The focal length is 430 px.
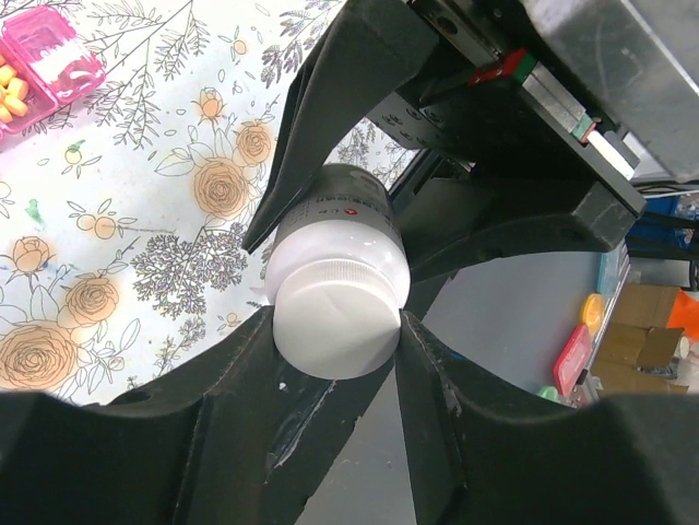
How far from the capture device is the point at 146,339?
268mm

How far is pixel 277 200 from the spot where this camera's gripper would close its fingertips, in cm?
4.9

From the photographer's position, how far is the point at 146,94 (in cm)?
25.5

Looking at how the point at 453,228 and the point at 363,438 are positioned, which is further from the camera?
the point at 363,438

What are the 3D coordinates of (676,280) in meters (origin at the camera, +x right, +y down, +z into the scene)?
(1.707, 0.072, 2.151)

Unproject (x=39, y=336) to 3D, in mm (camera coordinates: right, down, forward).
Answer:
(-164, 38, 231)

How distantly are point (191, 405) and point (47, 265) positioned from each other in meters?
0.21

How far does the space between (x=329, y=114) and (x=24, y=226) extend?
0.625 ft

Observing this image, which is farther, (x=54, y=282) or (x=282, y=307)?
(x=54, y=282)

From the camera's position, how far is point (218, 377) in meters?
0.09

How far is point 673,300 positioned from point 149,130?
2406 mm

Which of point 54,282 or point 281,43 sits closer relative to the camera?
point 54,282

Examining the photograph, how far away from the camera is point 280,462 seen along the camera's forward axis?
0.34 meters

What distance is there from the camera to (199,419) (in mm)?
67

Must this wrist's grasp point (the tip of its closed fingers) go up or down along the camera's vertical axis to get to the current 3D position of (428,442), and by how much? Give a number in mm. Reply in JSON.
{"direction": "down", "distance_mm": 19}

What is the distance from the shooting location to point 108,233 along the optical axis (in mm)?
249

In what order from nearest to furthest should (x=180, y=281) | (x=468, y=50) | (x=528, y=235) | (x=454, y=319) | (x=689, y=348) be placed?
(x=468, y=50) → (x=528, y=235) → (x=180, y=281) → (x=454, y=319) → (x=689, y=348)

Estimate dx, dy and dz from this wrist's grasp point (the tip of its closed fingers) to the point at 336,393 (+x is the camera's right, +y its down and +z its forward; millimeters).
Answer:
(-2, 93, 227)

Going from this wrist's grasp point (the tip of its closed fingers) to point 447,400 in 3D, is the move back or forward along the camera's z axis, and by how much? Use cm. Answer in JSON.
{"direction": "back", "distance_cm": 7.4}

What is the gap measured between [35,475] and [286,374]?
0.32 meters

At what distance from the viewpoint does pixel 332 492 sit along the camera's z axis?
0.39 meters

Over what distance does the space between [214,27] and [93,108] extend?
0.10 metres

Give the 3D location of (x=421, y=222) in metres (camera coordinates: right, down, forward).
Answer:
(0.034, -0.019, 0.184)

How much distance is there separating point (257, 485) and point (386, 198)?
11.2 cm

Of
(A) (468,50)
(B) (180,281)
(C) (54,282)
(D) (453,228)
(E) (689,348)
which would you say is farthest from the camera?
(E) (689,348)

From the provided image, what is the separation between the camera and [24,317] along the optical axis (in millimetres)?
226

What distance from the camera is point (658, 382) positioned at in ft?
5.93
